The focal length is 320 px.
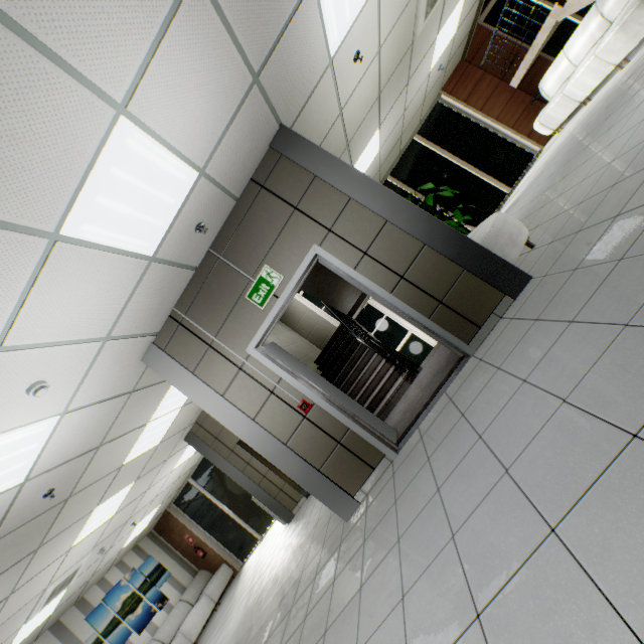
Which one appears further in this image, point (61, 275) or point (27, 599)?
point (27, 599)

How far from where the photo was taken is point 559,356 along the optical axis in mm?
2045

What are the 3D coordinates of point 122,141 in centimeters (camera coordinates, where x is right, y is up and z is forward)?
(-143, 130, 231)

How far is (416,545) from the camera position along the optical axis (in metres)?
2.17

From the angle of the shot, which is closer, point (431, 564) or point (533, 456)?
point (533, 456)

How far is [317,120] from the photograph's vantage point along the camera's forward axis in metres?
4.43

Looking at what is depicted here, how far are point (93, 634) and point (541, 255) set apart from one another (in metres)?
12.9

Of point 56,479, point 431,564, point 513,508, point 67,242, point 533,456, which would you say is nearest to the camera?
point 513,508

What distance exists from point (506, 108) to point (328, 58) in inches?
306

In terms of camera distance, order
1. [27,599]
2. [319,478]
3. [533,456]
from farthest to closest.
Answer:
[27,599], [319,478], [533,456]

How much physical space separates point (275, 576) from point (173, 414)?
3427 millimetres

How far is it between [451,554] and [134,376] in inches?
164

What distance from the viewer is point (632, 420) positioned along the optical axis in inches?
51.9

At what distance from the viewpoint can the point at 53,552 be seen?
550 centimetres

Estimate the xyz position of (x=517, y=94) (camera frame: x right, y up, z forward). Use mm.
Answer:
(5423, 6315, 8922)

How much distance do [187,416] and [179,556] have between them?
743 cm

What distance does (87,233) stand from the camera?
251cm

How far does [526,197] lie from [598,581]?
7106 millimetres

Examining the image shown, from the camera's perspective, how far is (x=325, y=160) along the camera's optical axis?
3713 millimetres

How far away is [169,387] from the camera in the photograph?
18.2 feet

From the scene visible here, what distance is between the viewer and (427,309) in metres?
3.59

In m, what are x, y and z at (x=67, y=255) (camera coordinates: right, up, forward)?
(-1.95, 0.51, 2.47)

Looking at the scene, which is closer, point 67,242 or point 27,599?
point 67,242
